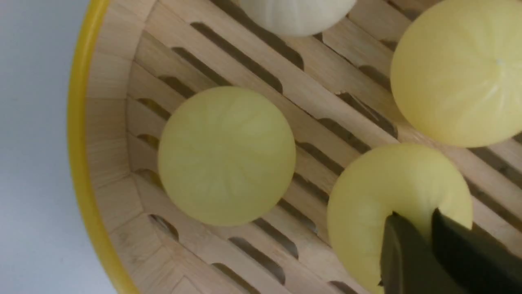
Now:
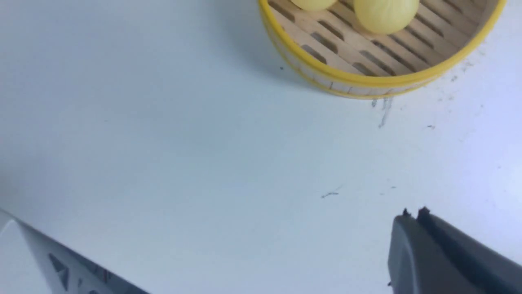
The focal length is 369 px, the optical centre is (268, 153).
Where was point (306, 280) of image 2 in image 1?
out of view
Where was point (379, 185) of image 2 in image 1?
out of view
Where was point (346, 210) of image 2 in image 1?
out of view
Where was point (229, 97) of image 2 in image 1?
out of view
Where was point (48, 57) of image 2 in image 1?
out of view
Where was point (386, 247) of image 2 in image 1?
out of view
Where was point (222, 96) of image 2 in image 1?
out of view
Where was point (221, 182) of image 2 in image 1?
out of view
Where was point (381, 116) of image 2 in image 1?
out of view
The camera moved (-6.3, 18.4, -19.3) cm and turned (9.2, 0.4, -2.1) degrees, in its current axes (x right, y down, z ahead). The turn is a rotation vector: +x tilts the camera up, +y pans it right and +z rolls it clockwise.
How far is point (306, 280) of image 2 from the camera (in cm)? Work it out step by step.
Same point in image 1: out of view, so can't triangulate
Estimated depth: about 37.6 cm
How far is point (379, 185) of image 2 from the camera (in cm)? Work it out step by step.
Same point in image 1: out of view, so can't triangulate
Estimated depth: about 37.2 cm
